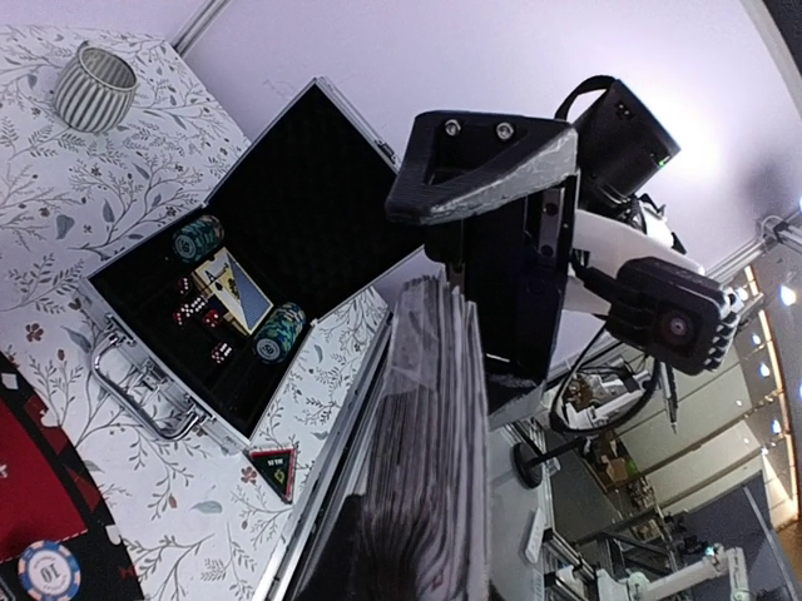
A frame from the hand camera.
camera to the red triangular marker at (273, 463) distance pls
[A] 19 cm [B] 38 cm
[B]
Determine whether the poker chip at (277, 337) is wider than 2 cm.
[A] Yes [B] No
[A]
Let me know the depth of the poker chip at (277, 337).
[A] 20 cm [B] 43 cm [C] 10 cm [D] 4 cm
[B]
